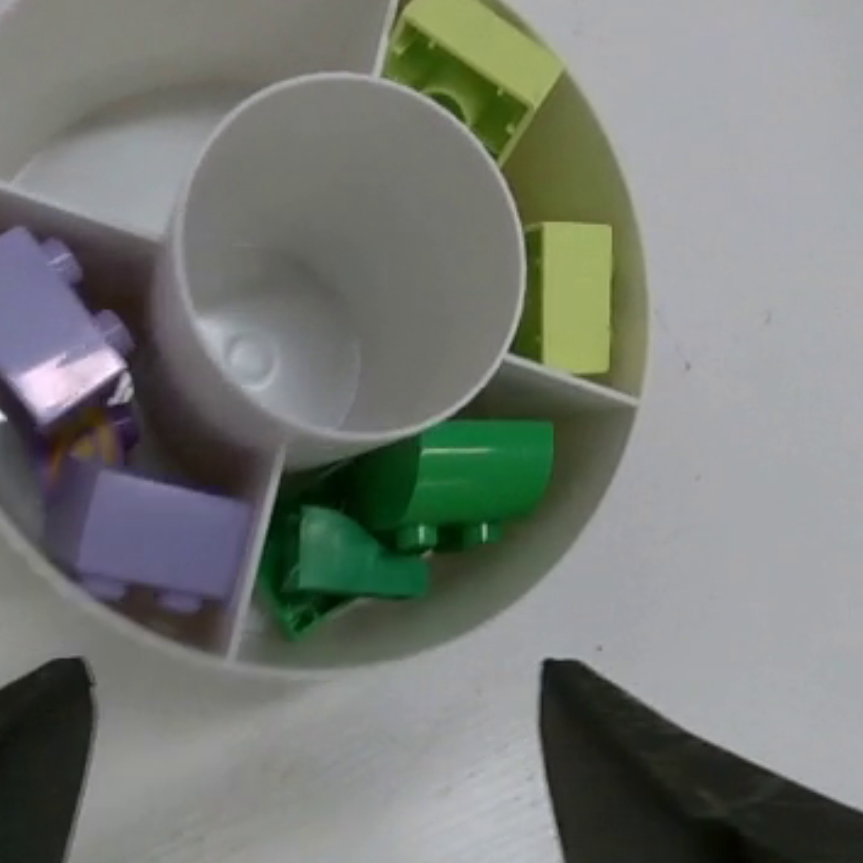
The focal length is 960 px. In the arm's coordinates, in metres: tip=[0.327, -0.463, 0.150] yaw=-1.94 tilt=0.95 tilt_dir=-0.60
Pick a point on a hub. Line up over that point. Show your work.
Hub: pixel (340, 247)
Where the gripper would land: (260, 667)
Error right in the image: about 0.024 m
Error up in the image: about 0.092 m
Image right, in the arm's axes = (cos(yaw), sin(yaw)) = (cos(-1.94), sin(-1.94)) = (-0.361, -0.933)
Image up, in the arm's axes = (-sin(yaw), cos(yaw)) = (0.933, -0.361)
Move = error right * image right + error up * image up = 0.024 * (-0.361, -0.933) + 0.092 * (0.933, -0.361) = (0.077, -0.056) m
Target = tip + move = (0.327, -0.463) + (0.077, -0.056) = (0.404, -0.519) m
Length of the move = sqrt(0.077^2 + (-0.056)^2) = 0.095 m
Already lined up (within 0.02 m)? 0.095 >= 0.02, so no
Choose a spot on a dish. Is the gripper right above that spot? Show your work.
Dish: pixel (71, 88)
Where the gripper would land: (260, 667)
Error right in the image: about -0.034 m
Error up in the image: about 0.129 m
Image right, in the arm's axes = (cos(yaw), sin(yaw)) = (cos(-1.94), sin(-1.94)) = (-0.361, -0.933)
Image up, in the arm's axes = (-sin(yaw), cos(yaw)) = (0.933, -0.361)
Move = error right * image right + error up * image up = -0.034 * (-0.361, -0.933) + 0.129 * (0.933, -0.361) = (0.133, -0.015) m
Target = tip + move = (0.327, -0.463) + (0.133, -0.015) = (0.460, -0.478) m
Length of the move = sqrt(0.133^2 + (-0.015)^2) = 0.134 m
Lined up (within 0.02 m)? 0.134 >= 0.02, so no
